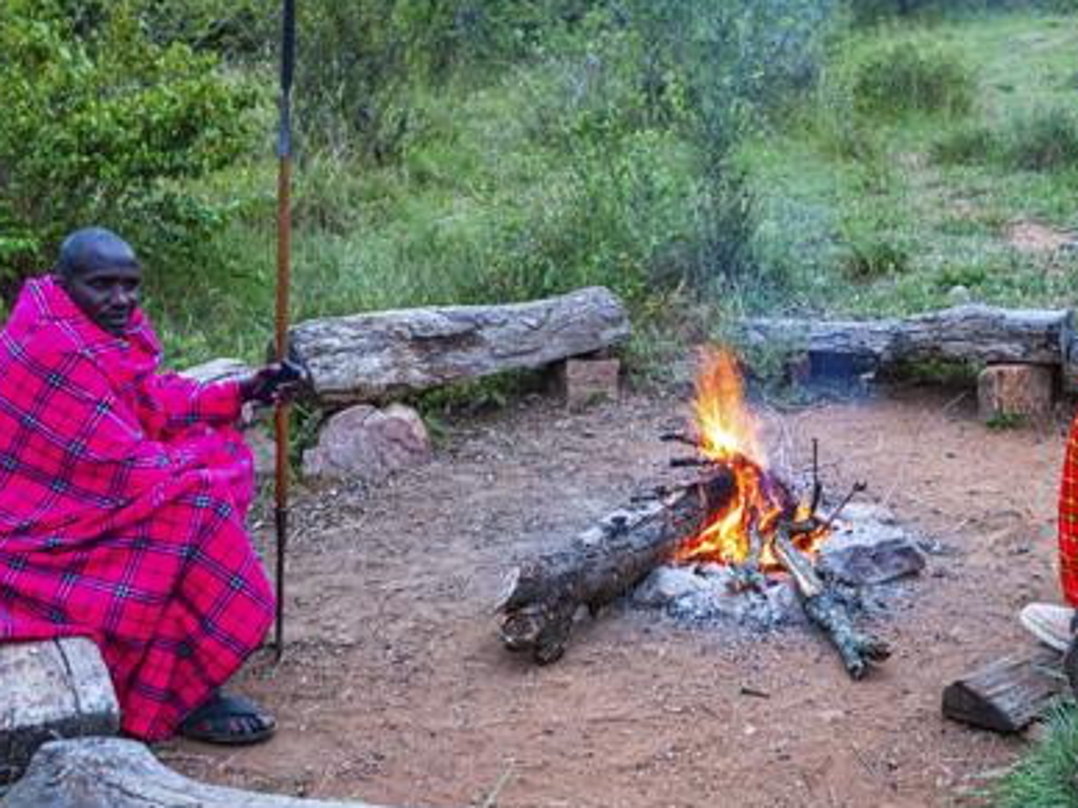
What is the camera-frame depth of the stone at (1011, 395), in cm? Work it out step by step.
Edge pixels: (976, 392), (1057, 392)
Physical size across the view ≈ 32.7 cm
Size in the image = 1057 − 976 = 81 px
Focal length ≈ 1540 px
Distance from the camera = focal length × physical size / size in the image = 1540 × 32.7 / 81 = 621.7 cm
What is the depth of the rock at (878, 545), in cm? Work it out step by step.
Edge pixels: (816, 551), (927, 551)
Physical size across the view ≈ 35.0 cm
Size in the image = 927 − 816 = 111 px
Distance from the camera = focal length × physical size / size in the image = 1540 × 35.0 / 111 = 485.6 cm
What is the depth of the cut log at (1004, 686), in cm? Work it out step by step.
Edge pixels: (943, 716), (1063, 668)
Physical size across the view ≈ 32.9 cm
Size in the image = √((1063 − 943)² + (716 − 668)²) = 129 px
Distance from the camera = focal length × physical size / size in the image = 1540 × 32.9 / 129 = 392.8 cm
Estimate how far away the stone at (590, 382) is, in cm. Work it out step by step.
Edge pixels: (559, 379), (621, 379)
Physical size across the view ≈ 26.2 cm
Size in the image = 621 − 559 = 62 px
Distance from the camera = focal length × physical size / size in the image = 1540 × 26.2 / 62 = 650.8 cm
